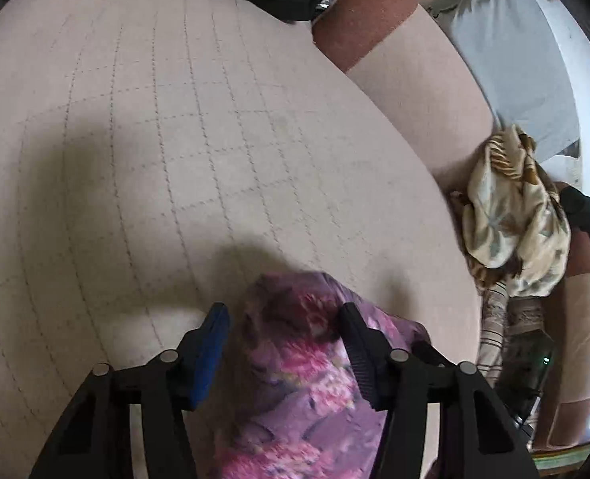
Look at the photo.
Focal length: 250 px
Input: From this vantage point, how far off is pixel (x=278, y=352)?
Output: 0.099 metres
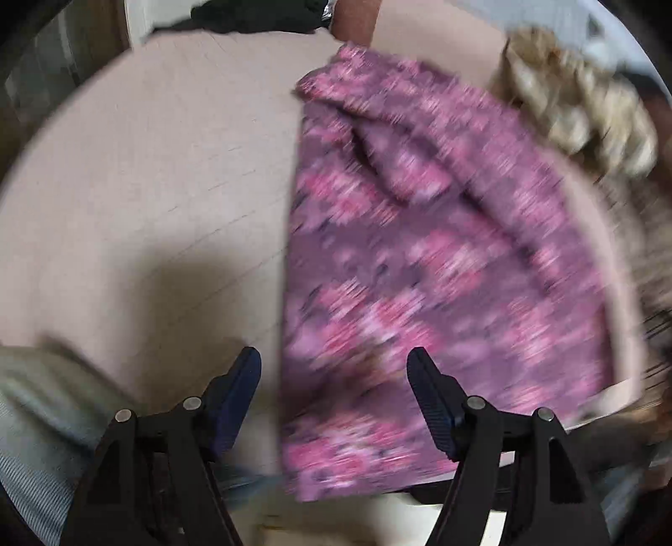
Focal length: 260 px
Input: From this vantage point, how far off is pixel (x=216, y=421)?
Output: 0.064 metres
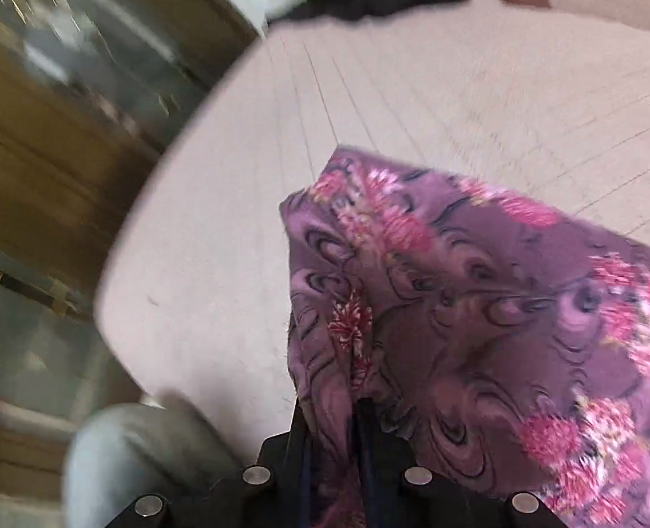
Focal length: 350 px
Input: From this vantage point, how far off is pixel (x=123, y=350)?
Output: 0.388 metres
